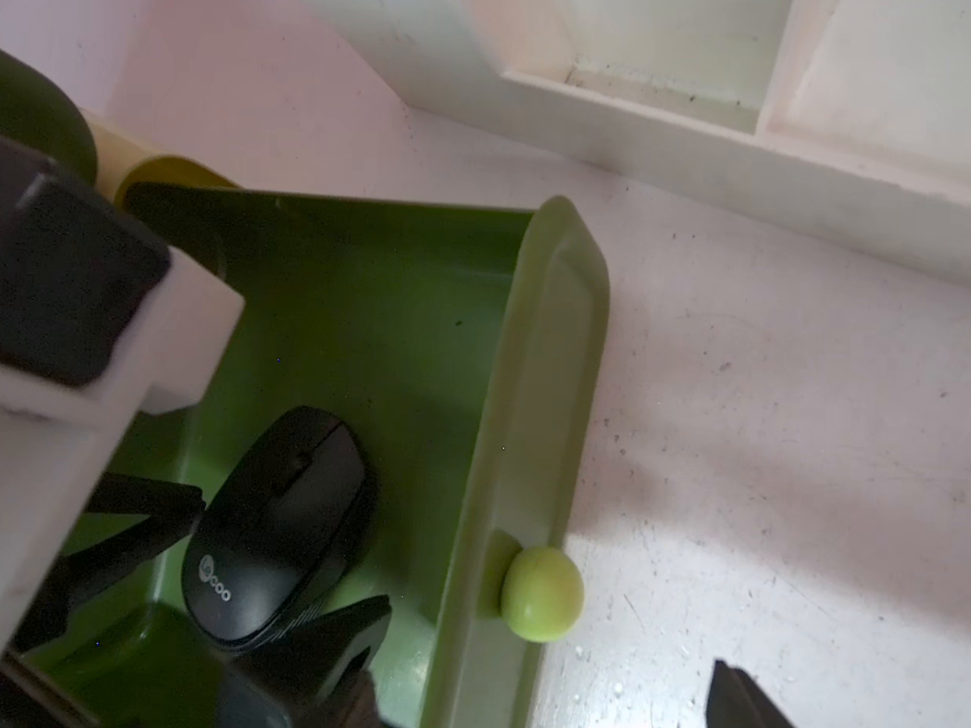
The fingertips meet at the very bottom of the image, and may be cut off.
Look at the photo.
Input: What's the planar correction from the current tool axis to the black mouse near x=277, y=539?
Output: 4.2 inches left, 1.9 inches down
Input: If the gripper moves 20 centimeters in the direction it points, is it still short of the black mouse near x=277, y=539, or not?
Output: no
